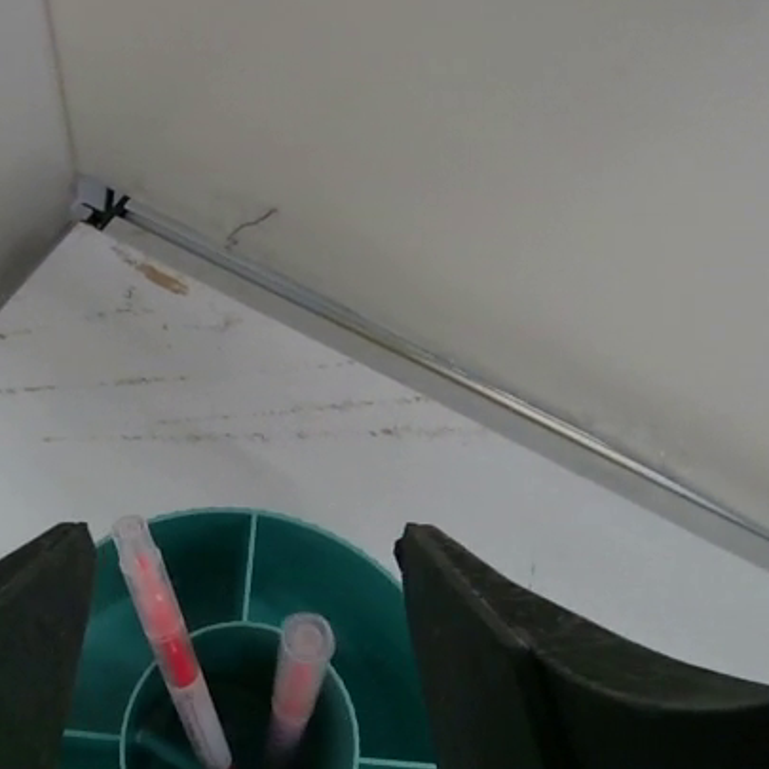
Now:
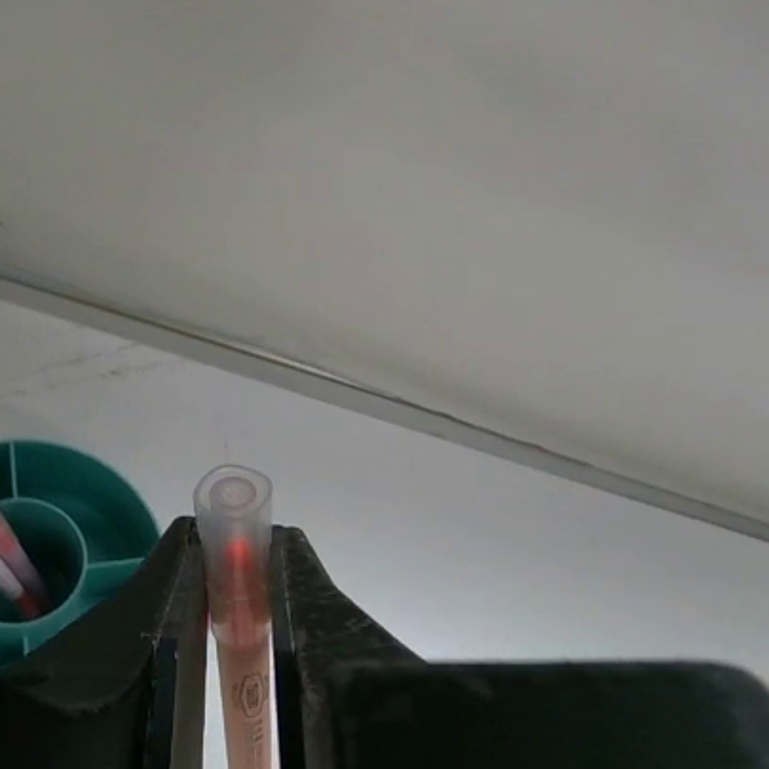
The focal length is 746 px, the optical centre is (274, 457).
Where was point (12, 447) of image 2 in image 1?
[254, 521]
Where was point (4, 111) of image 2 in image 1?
[331, 37]
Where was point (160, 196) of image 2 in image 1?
[523, 187]
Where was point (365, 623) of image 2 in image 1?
on the gripper
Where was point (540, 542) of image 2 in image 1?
out of view
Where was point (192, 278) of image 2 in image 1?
[522, 318]
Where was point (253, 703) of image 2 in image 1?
moved
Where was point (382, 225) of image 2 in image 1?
out of view
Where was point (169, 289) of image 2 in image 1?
[481, 331]
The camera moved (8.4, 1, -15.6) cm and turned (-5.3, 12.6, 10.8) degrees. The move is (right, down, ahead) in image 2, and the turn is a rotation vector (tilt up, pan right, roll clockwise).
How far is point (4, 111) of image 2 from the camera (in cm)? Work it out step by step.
Match in image 1: (331, 37)
Lens distortion: small
Corrected for the turn = (331, 37) rotated by (5.3, -12.6, -10.8) degrees = (72, -56)
Shift in y = -56 - 111 = -167 px
Pixels from centre = -56 - 457 = -513 px
Depth = (focal length * move down - pixels from centre * move ahead) / shift = (746 * 1 - (-513) * (-15.6)) / (-167) = (746 - 8002.8) / (-167) = -7256.8 / (-167) = 43.5 cm
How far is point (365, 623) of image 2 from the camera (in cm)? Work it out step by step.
Match in image 1: it moves with the camera, so can't triangulate
Depth by eye ≈ 9.2 cm
